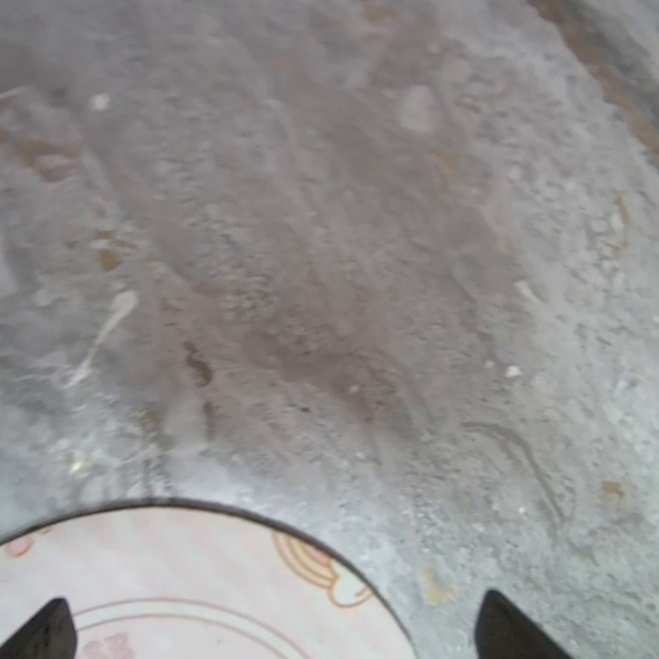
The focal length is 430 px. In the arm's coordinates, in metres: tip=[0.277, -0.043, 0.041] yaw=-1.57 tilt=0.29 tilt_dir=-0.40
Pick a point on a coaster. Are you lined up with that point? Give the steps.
Coaster: pixel (241, 643)
Going straight down, the gripper lands at: (264, 530)
Offset right in the picture ≈ -0.007 m
Offset up in the picture ≈ -0.035 m
Picture right, in the arm's axes = (cos(yaw), sin(yaw)) = (cos(-1.57), sin(-1.57)) = (0.001, -1.000)
Picture up, in the arm's axes = (-sin(yaw), cos(yaw)) = (1.000, 0.001)
Move = offset right × picture right + offset up × picture up = -0.007 × (0.001, -1.000) + (-0.035) × (1.000, 0.001) = (-0.035, 0.007) m
Goal = tip + move = (0.277, -0.043) + (-0.035, 0.007) = (0.242, -0.036) m
Distance to move = √((-0.035)² + 0.007²) = 0.036 m
Lined up (within 0.02 m)? 0.036 ≥ 0.02, so no
